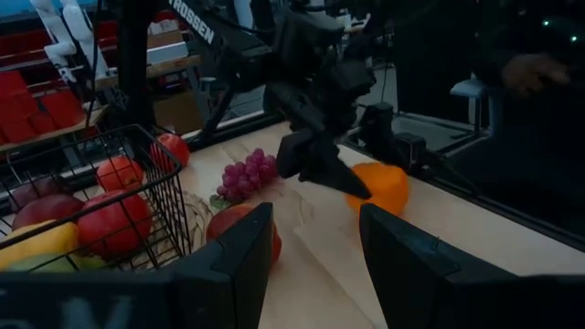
Input: What is the full left/right, up/down, forward/back move of the jaws toward the fruit at [104, 222]? Reply in plain English.
Output: Shift 23.9 centimetres left, 12.7 centimetres down and 21.1 centimetres forward.
Input: What's the left-right and up-down distance between where the gripper is pointing and the yellow pepper? Reply in plain English.
Output: Roughly 28.0 centimetres left and 13.6 centimetres down.
Input: Depth of the yellow pepper from the viewer? Reply in plain English.
Output: Close to 33.0 centimetres.
